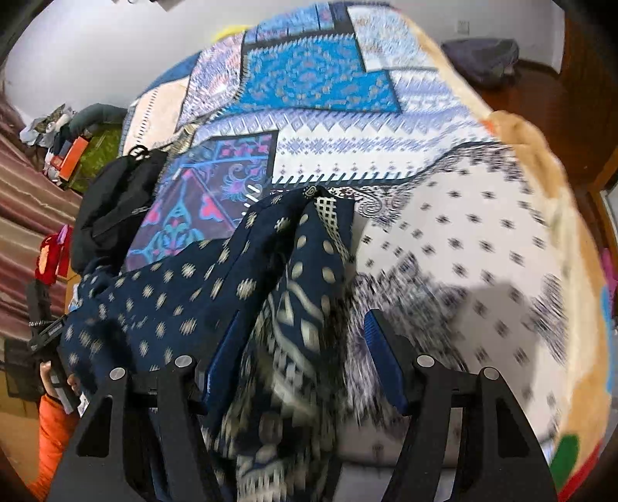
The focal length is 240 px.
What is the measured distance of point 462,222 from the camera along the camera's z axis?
11.7 centimetres

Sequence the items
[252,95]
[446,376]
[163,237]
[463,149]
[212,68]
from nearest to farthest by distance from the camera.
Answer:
1. [446,376]
2. [463,149]
3. [163,237]
4. [252,95]
5. [212,68]

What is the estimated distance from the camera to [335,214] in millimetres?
165

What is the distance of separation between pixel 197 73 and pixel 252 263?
1.898 feet

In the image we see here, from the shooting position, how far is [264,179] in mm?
227

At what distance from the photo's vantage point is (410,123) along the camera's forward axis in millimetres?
216

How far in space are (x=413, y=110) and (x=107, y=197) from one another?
513mm

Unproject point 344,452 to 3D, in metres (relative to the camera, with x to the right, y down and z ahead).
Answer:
(0.021, 0.096, 0.087)

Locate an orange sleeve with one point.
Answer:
(53, 429)

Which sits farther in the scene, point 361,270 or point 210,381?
point 361,270

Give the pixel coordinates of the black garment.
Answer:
[112,208]

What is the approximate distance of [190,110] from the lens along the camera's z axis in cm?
40.5

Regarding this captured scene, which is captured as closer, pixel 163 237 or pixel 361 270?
pixel 361 270

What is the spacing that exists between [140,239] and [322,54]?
0.423 metres

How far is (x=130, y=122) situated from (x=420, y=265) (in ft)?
2.262

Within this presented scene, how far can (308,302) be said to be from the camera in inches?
4.59

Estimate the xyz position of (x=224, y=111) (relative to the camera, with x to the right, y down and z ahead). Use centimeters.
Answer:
(-10.9, -20.5, 28.2)

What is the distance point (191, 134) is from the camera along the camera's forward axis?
0.913 ft

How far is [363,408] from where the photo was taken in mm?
98
